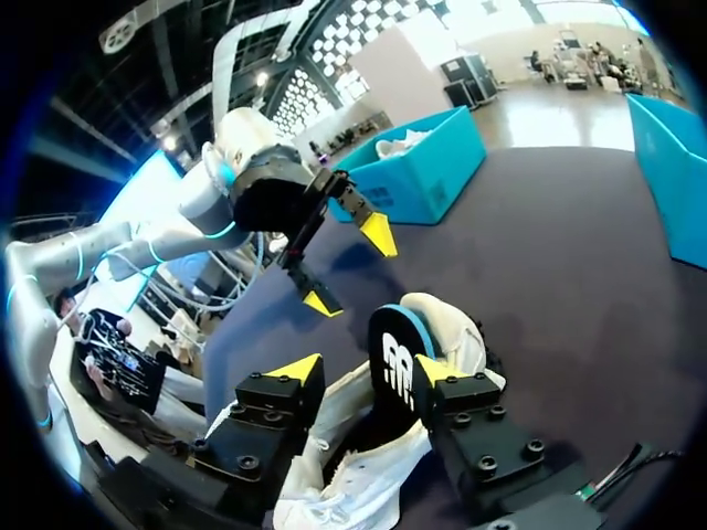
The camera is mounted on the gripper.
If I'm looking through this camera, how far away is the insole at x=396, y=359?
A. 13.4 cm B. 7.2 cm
A
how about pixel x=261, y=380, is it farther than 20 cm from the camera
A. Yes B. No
B
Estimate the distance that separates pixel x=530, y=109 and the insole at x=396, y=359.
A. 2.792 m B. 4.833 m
B
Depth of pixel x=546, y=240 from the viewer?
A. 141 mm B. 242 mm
B
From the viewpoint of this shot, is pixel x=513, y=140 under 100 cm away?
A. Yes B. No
B
